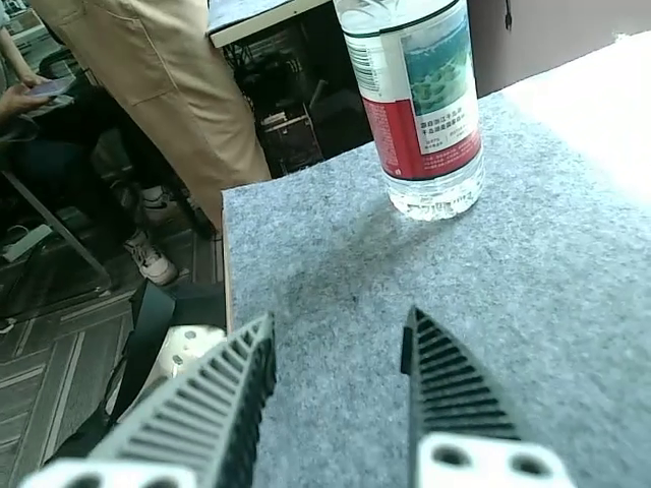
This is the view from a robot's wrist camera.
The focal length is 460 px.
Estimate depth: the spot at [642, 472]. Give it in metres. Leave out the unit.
0.163
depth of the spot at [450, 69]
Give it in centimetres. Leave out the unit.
22.0
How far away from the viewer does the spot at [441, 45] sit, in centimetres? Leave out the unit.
21.2
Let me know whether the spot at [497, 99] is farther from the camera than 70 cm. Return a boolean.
false
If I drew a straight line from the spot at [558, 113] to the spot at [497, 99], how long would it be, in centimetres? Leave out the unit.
4.8
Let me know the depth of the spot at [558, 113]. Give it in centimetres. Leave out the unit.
31.6
